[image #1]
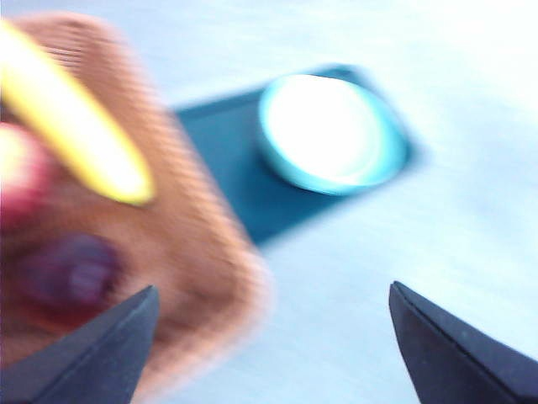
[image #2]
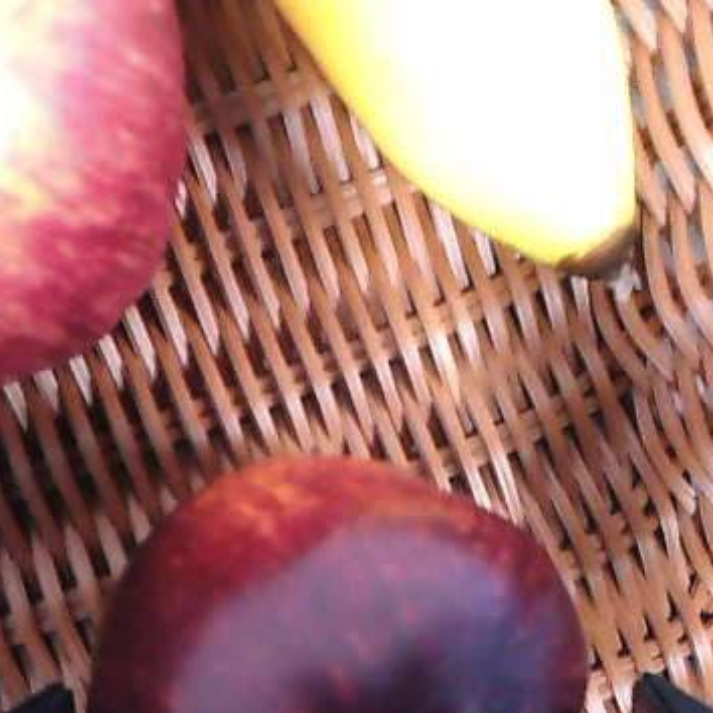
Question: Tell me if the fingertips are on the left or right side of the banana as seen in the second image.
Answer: left

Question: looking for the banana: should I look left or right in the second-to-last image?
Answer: left

